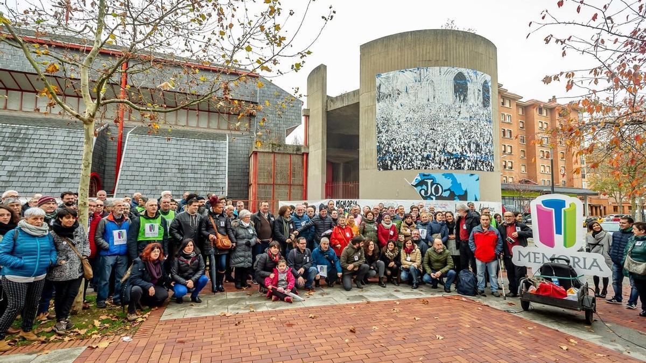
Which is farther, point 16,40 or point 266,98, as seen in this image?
point 266,98

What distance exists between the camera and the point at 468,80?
17.7 meters

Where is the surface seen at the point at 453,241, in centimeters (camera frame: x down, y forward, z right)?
(159, 840, 343)

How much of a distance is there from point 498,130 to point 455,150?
3965mm

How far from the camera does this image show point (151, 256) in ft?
18.7

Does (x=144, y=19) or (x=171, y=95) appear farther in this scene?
(x=171, y=95)

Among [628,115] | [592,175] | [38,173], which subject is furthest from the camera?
[592,175]

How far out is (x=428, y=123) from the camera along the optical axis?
1728cm

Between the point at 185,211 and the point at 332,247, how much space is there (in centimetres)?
360

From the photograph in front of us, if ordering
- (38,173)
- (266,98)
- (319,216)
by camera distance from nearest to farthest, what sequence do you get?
1. (319,216)
2. (38,173)
3. (266,98)

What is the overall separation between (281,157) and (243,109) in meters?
13.1

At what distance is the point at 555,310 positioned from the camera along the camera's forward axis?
6.15 m

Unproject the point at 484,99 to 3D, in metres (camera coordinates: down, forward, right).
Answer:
(-4.60, 17.91, 9.07)

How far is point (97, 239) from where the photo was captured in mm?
5914

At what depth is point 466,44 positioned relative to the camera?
17906 millimetres

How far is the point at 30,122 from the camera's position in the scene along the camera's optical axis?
16.5 meters

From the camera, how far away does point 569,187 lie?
4259cm

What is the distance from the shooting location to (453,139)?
17203mm

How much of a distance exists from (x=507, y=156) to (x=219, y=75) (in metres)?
52.1

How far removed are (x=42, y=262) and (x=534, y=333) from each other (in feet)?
24.2

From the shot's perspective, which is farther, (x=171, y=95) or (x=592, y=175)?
(x=592, y=175)

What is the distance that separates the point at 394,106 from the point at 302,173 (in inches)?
281

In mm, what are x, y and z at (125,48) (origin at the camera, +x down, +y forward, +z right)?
(-2664, 6375, -3953)
